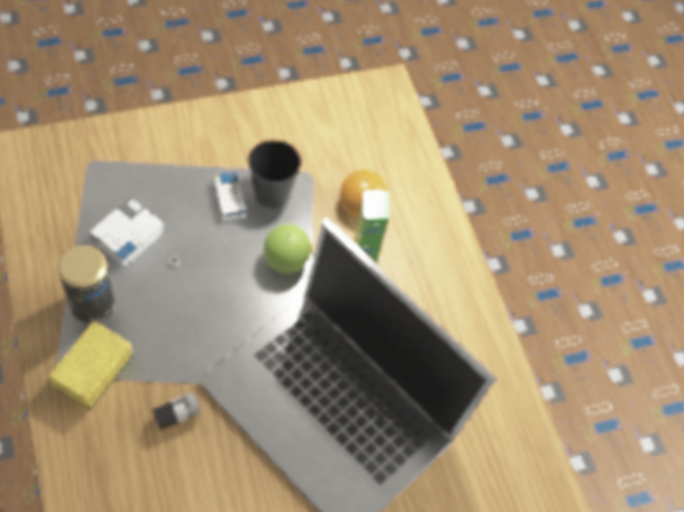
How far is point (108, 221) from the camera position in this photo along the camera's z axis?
145.0 cm

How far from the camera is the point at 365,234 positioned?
1.35m

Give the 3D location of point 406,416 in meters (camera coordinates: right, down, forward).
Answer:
(0.091, 0.230, 1.357)

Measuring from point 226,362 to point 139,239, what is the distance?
9.38 inches

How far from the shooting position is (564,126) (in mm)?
2854

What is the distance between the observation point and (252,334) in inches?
55.58

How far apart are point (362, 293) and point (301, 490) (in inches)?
11.14

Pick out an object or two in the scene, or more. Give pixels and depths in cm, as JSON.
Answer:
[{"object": "laptop", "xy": [349, 387], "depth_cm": 137.1}, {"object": "can", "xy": [85, 282], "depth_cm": 129.1}, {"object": "cup", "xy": [275, 167], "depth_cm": 153.4}, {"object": "box", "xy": [126, 231], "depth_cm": 144.4}]

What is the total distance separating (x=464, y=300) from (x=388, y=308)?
0.778 feet

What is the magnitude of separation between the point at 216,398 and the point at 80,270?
261mm

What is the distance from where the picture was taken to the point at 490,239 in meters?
2.63

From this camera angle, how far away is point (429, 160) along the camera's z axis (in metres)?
1.61

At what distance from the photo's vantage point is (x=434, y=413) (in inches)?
52.68

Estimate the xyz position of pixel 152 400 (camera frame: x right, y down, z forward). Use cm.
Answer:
(-27.1, 20.7, 134.4)

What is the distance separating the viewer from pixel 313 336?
1.41 m
